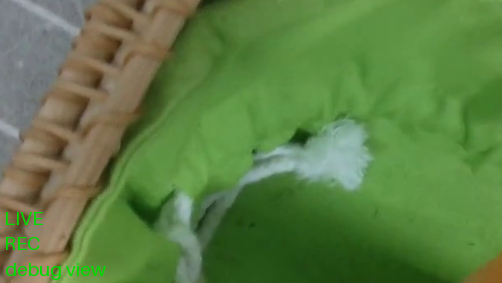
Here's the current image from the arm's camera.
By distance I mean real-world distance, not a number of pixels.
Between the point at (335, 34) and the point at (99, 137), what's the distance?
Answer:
7.3 centimeters
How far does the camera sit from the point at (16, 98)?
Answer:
26.2 centimeters
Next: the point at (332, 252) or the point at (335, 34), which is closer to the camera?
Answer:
The point at (335, 34)
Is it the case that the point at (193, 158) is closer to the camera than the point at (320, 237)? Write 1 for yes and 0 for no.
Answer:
1
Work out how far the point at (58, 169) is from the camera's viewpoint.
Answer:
14.5 centimeters
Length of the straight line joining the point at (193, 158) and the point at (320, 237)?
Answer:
6.8 centimeters
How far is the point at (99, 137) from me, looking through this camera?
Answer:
14.2 centimeters
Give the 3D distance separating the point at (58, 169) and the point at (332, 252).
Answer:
13.9 centimeters
